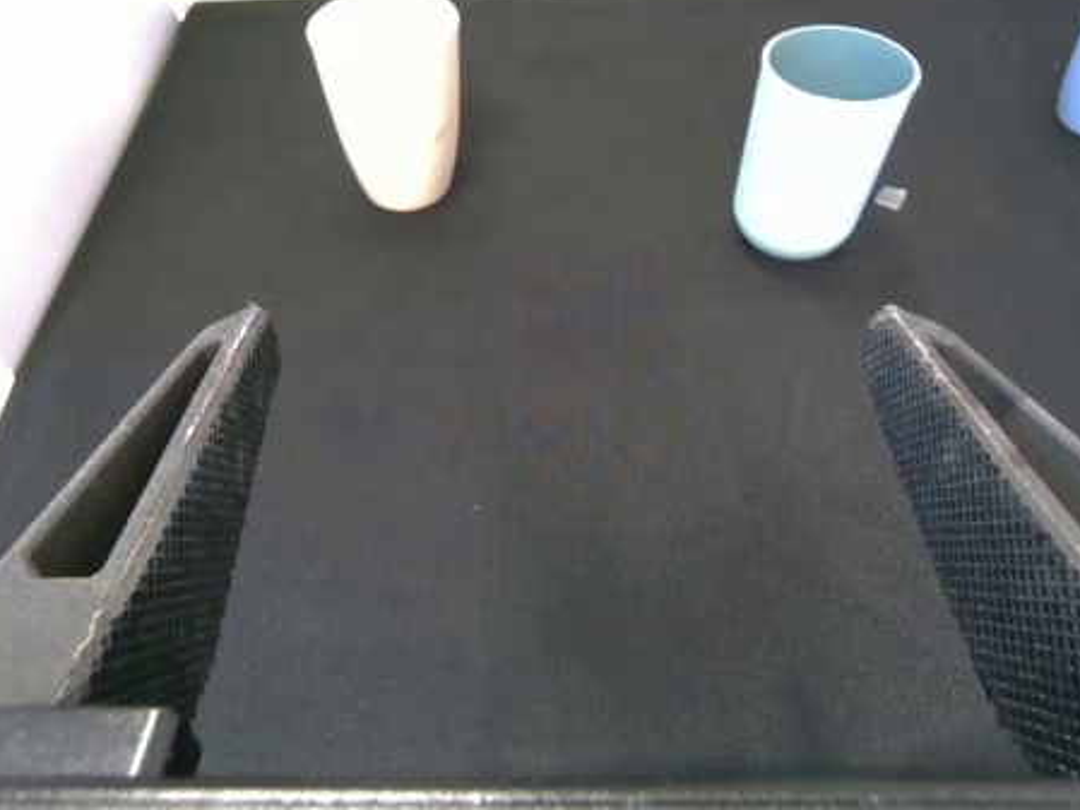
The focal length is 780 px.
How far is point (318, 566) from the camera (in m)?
0.32
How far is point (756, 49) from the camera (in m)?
0.56
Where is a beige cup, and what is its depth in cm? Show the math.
Pixel: (381, 32)
Endpoints: (328, 102), (458, 102)
Apparent span = 458 - 328 = 130 px
True span ≈ 7.0 cm
Distance from the camera = focal length * true span / apparent span = 780 * 7.0 / 130 = 42.0 cm
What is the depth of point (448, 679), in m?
0.29
